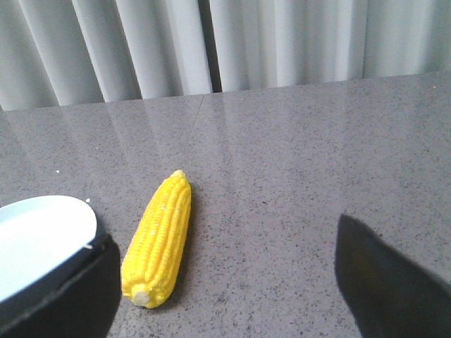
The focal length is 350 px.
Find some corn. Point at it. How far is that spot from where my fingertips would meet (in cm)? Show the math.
Where the fingertips would meet: pixel (232, 256), depth ≈ 11.7 cm
Corn: pixel (149, 270), depth ≈ 28.7 cm
Ahead = object depth - fingertip depth = 28.7 - 11.7 = 17.0 cm
Right of the fingertips ≈ -6.4 cm
Down from the fingertips ≈ 5.9 cm
Total distance = √(ahead² + right² + down²) = √(17.0² + (-6.4)² + 5.9²) = 19.1 cm
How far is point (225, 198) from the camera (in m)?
0.425
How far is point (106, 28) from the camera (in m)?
0.691
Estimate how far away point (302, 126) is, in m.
0.552
